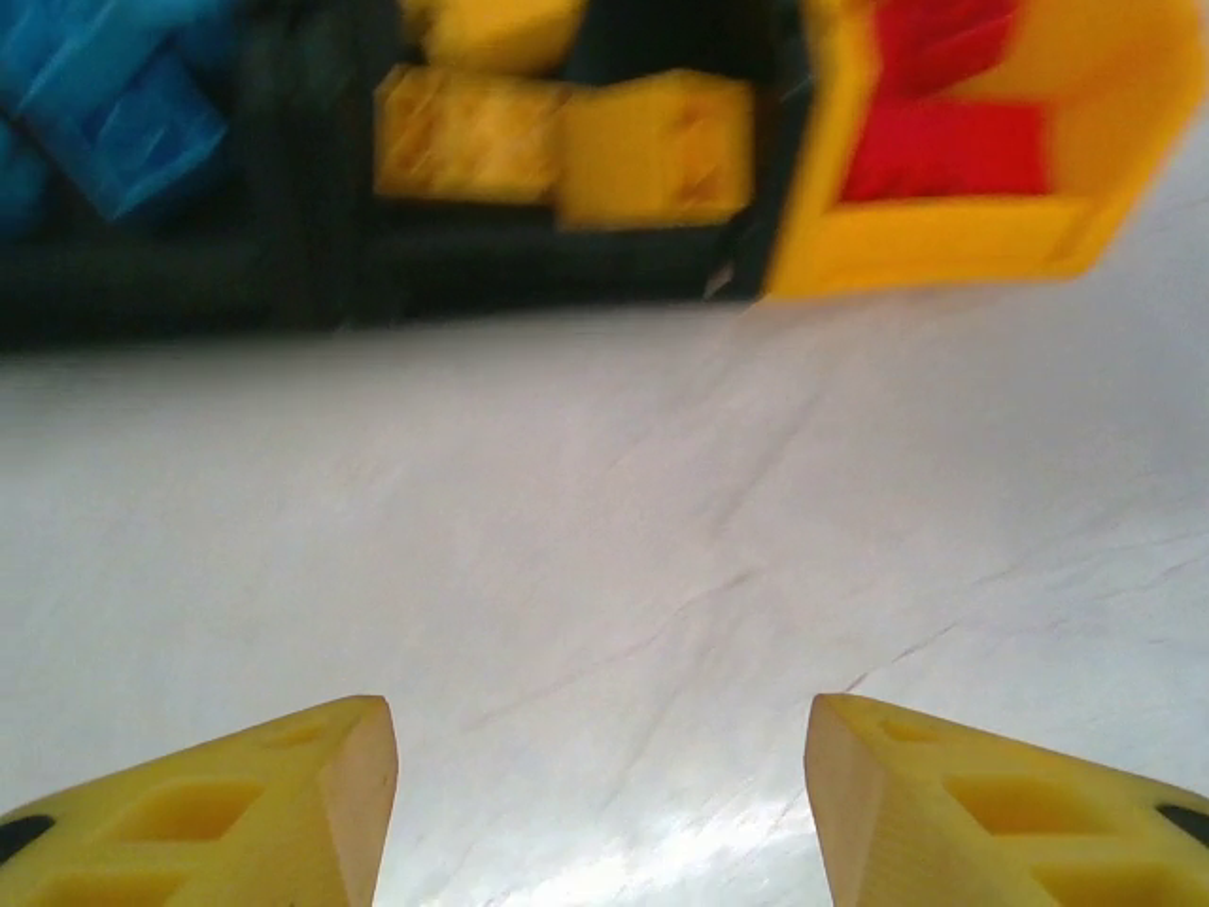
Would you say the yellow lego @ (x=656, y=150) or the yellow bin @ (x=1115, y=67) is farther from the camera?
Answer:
Between the yellow lego @ (x=656, y=150) and the yellow bin @ (x=1115, y=67), the one lying at greater depth is the yellow bin.
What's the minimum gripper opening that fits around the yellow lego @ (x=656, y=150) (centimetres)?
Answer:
The yellow lego @ (x=656, y=150) is roughly 3.5 cm across.
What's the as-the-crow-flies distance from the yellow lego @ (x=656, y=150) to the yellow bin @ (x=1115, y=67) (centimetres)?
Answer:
Taking depth into account, the yellow lego @ (x=656, y=150) and the yellow bin @ (x=1115, y=67) are 15.3 cm apart.
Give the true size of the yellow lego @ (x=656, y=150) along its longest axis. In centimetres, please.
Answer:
The span of the yellow lego @ (x=656, y=150) along its longest direction is 5.2 cm.
